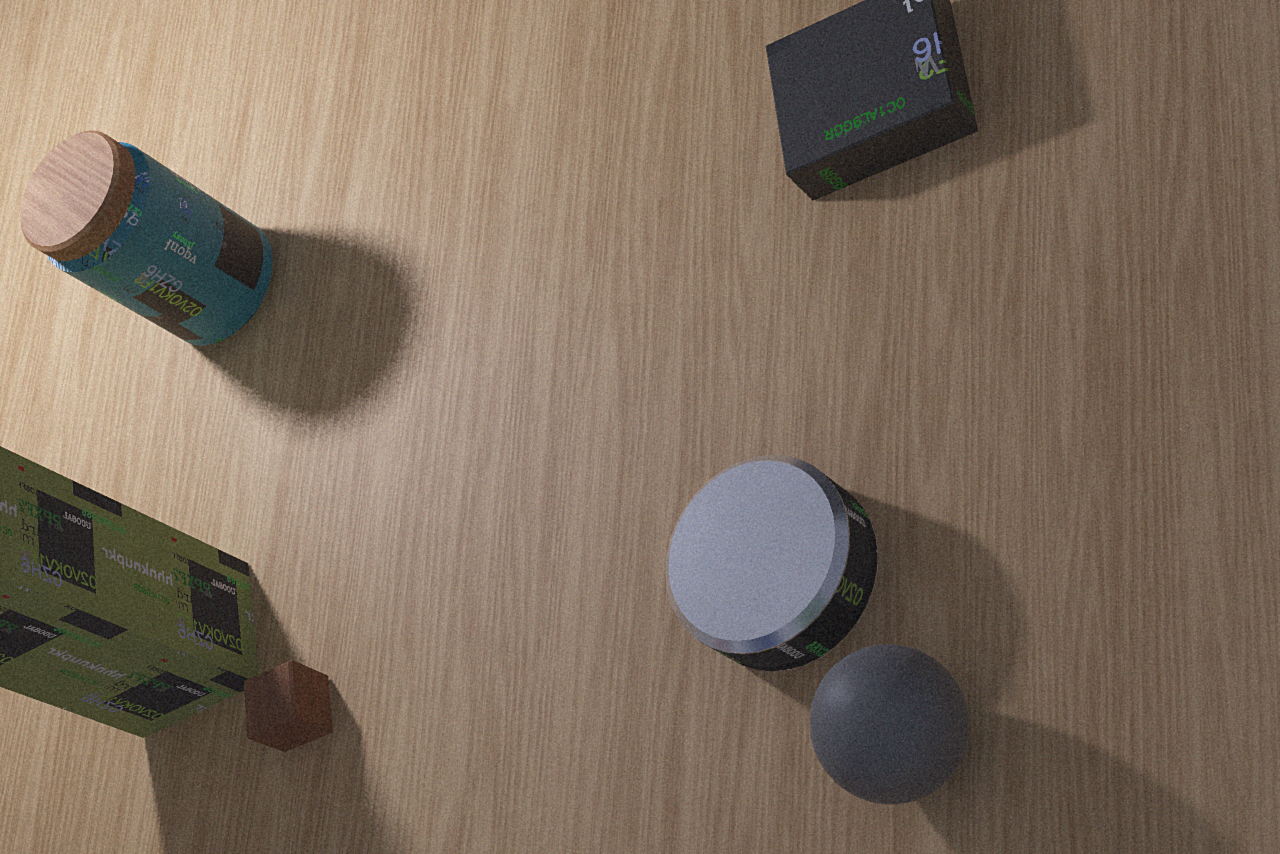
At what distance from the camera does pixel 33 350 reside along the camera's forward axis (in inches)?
47.99

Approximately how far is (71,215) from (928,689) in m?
0.507

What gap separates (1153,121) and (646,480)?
26.6cm

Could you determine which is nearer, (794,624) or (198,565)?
(794,624)

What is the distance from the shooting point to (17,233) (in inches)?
49.95

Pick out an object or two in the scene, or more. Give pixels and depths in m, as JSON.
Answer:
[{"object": "ball", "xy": [889, 724], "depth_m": 0.777}, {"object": "can", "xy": [771, 563], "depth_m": 0.856}]

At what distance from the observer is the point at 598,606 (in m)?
0.938

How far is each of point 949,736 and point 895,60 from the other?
0.308 meters

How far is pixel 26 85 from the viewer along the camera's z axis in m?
1.321

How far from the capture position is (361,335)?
1081 mm

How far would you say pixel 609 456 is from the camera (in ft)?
3.170

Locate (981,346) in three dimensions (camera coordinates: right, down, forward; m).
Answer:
(0.141, -0.033, 0.883)

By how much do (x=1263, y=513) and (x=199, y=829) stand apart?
1.705 feet

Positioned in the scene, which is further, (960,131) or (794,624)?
(960,131)

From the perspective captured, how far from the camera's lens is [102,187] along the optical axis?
104.2 centimetres

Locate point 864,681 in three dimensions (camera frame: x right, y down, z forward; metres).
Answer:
(0.083, 0.094, 0.786)

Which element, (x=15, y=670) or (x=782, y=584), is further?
(x=15, y=670)

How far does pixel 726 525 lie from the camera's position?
875 mm
